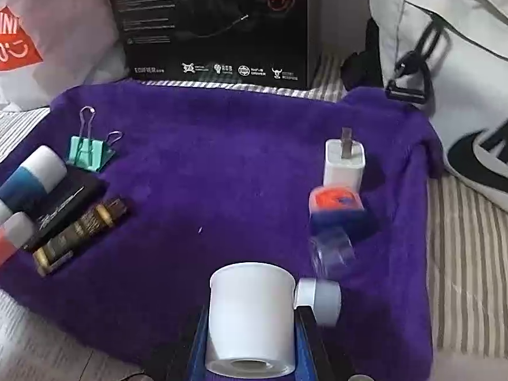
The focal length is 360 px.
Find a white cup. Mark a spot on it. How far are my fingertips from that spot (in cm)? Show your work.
Where the fingertips would meet: pixel (254, 325), depth ≈ 12.9 cm
White cup: pixel (251, 311), depth ≈ 10.3 cm
Ahead = object depth - fingertip depth = 10.3 - 12.9 = -2.6 cm
Right of the fingertips ≈ -0.1 cm
Down from the fingertips ≈ -1.2 cm
Total distance = √(ahead² + right² + down²) = √((-2.6)² + (-0.1)² + (-1.2)²) = 2.9 cm
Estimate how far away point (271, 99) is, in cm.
26.6
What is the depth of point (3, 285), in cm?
19.4
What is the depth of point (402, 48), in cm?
20.9
